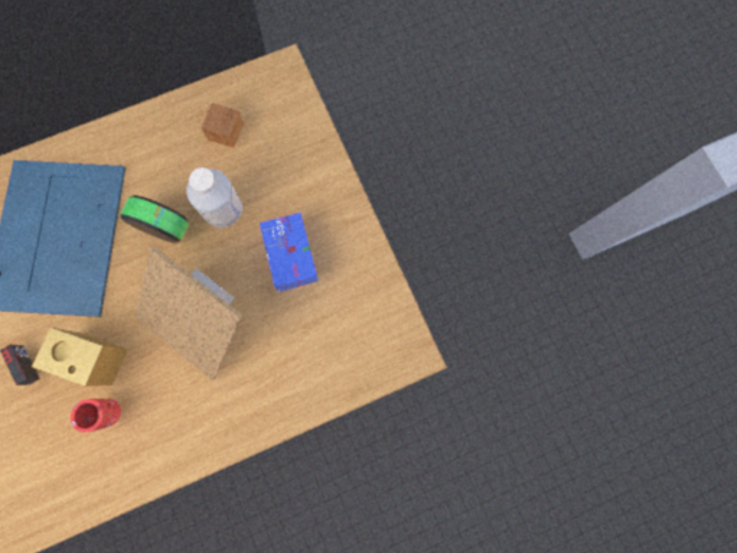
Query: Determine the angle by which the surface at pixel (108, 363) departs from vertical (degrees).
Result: 0
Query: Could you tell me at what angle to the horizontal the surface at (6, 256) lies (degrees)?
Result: 0
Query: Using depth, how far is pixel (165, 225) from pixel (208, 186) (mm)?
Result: 88
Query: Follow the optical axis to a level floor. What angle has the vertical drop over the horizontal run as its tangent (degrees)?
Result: 79
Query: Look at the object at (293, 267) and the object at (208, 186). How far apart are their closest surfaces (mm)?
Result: 42
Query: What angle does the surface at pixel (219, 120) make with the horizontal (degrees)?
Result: 0
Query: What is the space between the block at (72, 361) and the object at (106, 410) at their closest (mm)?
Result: 15
